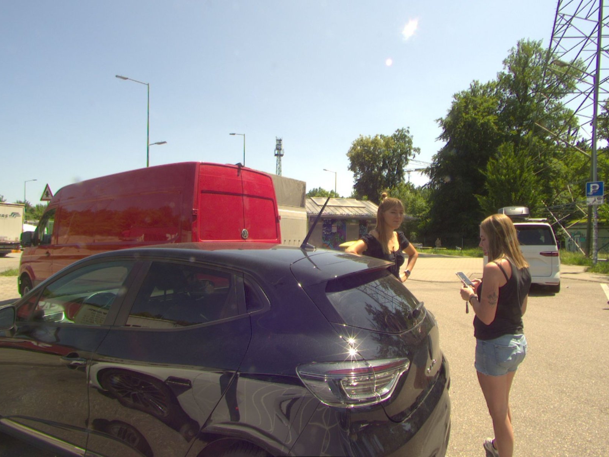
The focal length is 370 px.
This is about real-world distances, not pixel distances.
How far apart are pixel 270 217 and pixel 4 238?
102ft

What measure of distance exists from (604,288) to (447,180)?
41.1 meters

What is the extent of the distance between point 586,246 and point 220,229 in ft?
136

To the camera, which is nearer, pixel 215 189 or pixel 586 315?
pixel 215 189

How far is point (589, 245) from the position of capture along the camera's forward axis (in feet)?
99.2

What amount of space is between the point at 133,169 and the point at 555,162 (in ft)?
185

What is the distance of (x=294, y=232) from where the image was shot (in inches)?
359

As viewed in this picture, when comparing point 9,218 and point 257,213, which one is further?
point 9,218

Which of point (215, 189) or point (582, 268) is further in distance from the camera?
point (582, 268)

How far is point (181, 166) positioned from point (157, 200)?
62 centimetres

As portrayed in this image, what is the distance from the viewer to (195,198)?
4954 millimetres

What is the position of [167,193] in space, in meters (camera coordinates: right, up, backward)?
(-1.91, 0.46, -5.23)

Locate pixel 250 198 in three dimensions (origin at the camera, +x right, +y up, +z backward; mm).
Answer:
(-822, 437, -5723)

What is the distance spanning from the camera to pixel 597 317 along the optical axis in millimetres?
6943

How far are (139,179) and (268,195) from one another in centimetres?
198

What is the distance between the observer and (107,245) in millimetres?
6021

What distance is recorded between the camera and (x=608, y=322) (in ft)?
21.4

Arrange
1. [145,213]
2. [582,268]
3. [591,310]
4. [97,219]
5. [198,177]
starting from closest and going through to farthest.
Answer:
[198,177], [145,213], [97,219], [591,310], [582,268]

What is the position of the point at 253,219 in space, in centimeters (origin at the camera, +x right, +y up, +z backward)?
(-78, 12, -569)

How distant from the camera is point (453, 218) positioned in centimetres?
5419

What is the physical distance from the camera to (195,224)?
193 inches

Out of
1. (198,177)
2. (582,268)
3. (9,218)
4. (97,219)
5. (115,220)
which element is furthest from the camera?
(9,218)

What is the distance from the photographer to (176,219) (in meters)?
5.11
